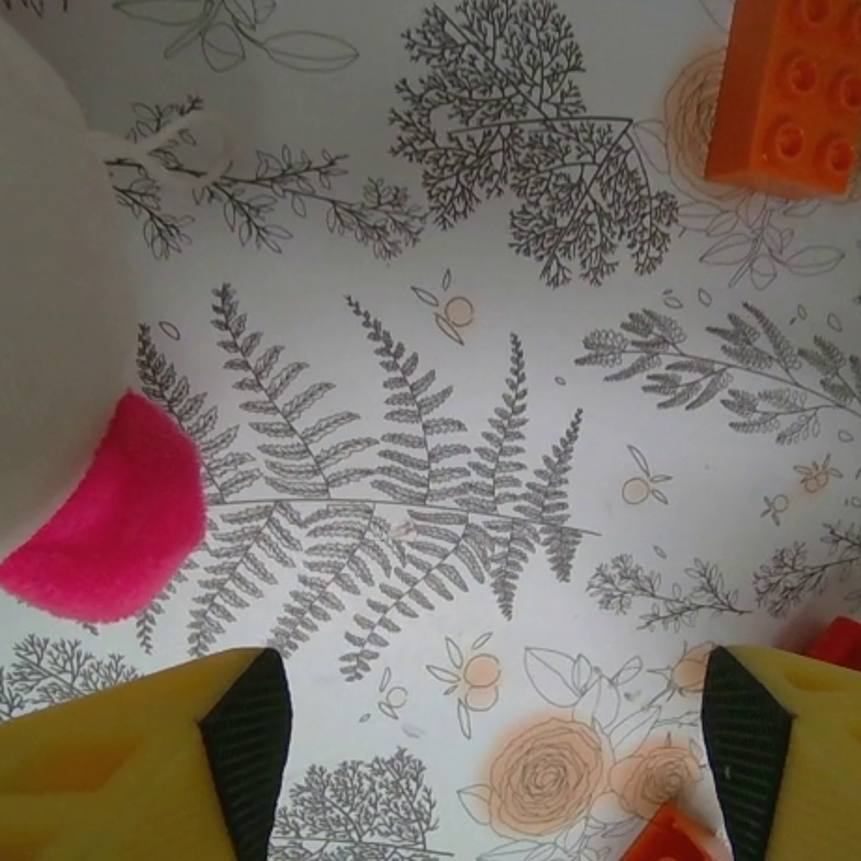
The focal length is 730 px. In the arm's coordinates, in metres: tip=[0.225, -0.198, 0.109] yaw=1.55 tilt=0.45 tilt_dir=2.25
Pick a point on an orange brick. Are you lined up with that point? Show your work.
Orange brick: pixel (802, 34)
Spot straight below the gripper: (361, 491)
Offset right in the image ≈ 0.111 m
Offset up in the image ≈ 0.110 m
Image right, in the arm's axes = (cos(yaw), sin(yaw)) = (cos(1.55), sin(1.55)) = (0.021, 1.000)
Image up, in the arm's axes = (-sin(yaw), cos(yaw)) = (-1.000, 0.021)
Move = offset right × image right + offset up × image up = 0.111 × (0.021, 1.000) + 0.110 × (-1.000, 0.021) = (-0.108, 0.113) m
New position = tip + move = (0.225, -0.198) + (-0.108, 0.113) = (0.117, -0.085) m
Length of the move = √((-0.108)² + 0.113²) = 0.156 m
Lined up (within 0.02 m)? 0.156 ≥ 0.02, so no
